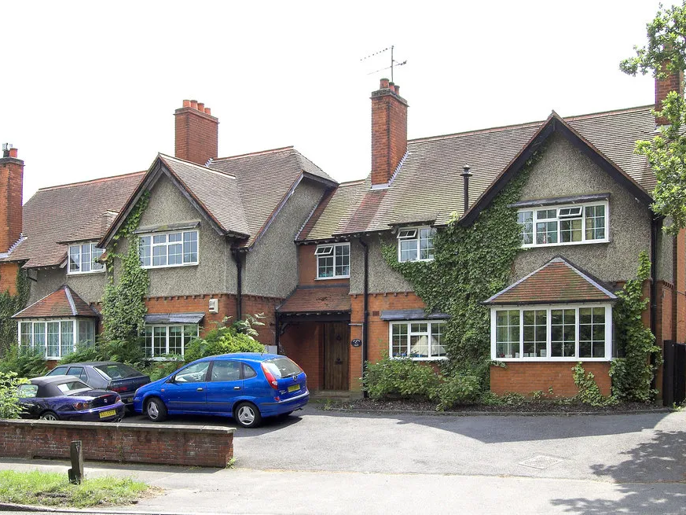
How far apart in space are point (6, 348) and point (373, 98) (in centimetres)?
1735

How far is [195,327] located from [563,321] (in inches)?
449

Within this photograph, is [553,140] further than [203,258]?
No

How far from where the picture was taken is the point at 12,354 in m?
27.3

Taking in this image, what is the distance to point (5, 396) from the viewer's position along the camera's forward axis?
51.7ft

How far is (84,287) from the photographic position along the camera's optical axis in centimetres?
2747

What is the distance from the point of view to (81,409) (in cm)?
1668

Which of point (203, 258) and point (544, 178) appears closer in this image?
point (544, 178)

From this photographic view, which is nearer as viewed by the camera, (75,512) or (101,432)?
(75,512)

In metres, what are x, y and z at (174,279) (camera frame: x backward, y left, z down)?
(-24.59, 5.50, 0.72)

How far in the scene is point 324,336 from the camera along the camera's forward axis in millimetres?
25711

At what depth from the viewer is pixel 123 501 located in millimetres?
10549

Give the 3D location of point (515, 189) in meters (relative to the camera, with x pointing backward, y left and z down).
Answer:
(-20.44, -4.64, -1.81)

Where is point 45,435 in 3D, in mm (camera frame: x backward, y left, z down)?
(-14281, 5672, 3392)

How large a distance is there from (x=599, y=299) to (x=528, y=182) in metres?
3.94

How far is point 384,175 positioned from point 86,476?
15.2 m

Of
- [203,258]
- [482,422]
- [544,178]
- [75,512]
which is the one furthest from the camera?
[203,258]

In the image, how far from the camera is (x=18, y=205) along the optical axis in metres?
30.9

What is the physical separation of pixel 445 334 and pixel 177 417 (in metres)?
7.71

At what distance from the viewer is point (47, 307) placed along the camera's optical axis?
2696 cm

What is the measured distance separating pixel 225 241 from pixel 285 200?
3.01 meters

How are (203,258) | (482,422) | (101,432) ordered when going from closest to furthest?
(101,432) < (482,422) < (203,258)

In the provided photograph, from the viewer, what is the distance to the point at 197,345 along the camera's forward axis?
2207 centimetres
